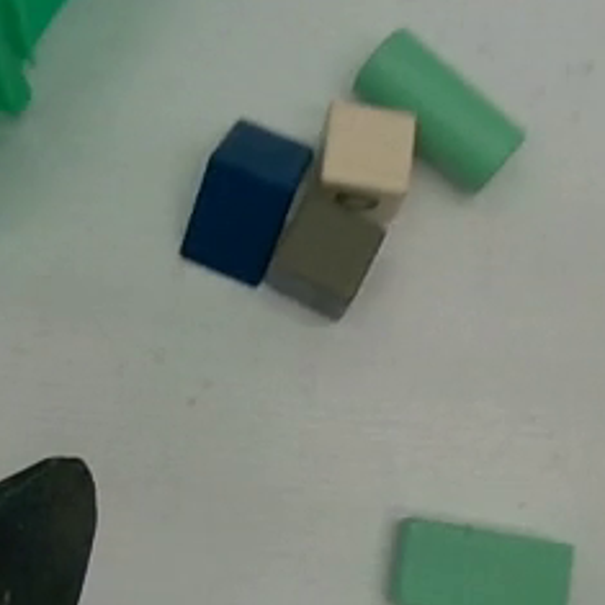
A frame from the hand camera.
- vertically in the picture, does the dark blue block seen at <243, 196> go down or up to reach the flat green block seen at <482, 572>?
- Down.
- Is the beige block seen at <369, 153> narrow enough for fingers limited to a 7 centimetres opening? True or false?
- True.
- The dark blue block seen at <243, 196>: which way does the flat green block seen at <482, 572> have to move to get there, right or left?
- Left.
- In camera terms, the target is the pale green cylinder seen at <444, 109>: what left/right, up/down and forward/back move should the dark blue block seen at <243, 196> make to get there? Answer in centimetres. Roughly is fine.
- 7 centimetres to the right, then 3 centimetres up, then 2 centimetres forward.
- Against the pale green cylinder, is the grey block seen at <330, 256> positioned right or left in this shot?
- Left.
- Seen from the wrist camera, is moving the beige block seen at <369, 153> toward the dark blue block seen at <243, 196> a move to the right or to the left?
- Left.
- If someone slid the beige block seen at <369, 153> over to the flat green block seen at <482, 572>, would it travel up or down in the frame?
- Down.
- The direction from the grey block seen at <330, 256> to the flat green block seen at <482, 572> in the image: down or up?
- Down.
